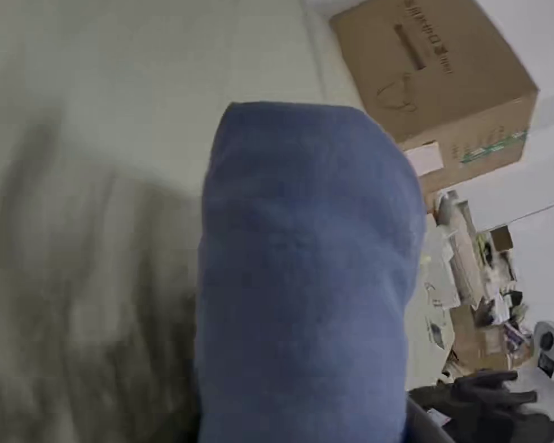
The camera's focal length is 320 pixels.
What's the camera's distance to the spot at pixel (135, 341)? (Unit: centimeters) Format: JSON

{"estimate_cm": 11.3}

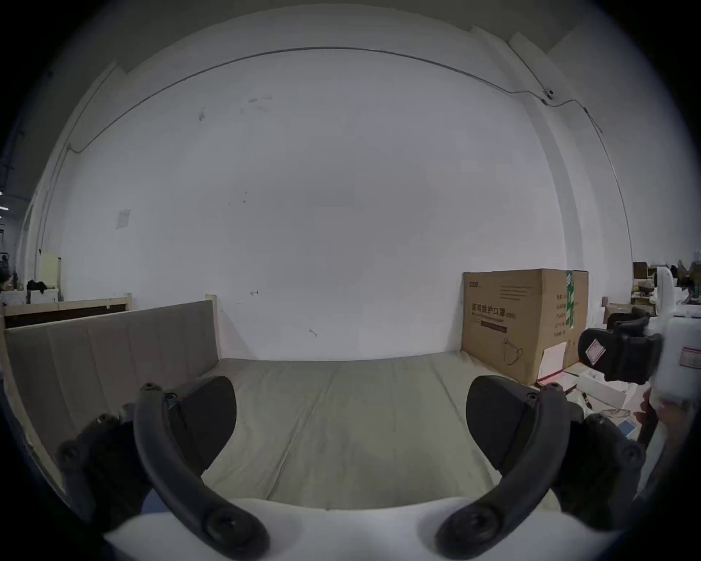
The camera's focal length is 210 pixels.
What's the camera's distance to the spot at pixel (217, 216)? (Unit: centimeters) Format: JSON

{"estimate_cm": 106.6}

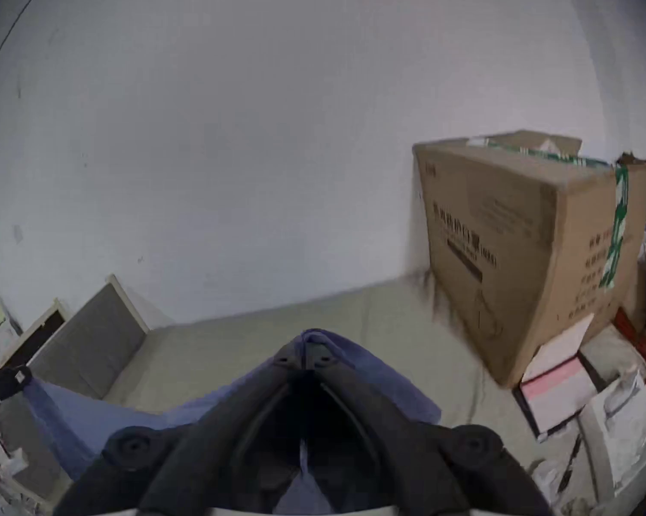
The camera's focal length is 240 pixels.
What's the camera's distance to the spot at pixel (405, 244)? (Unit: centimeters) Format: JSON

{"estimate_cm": 93.2}

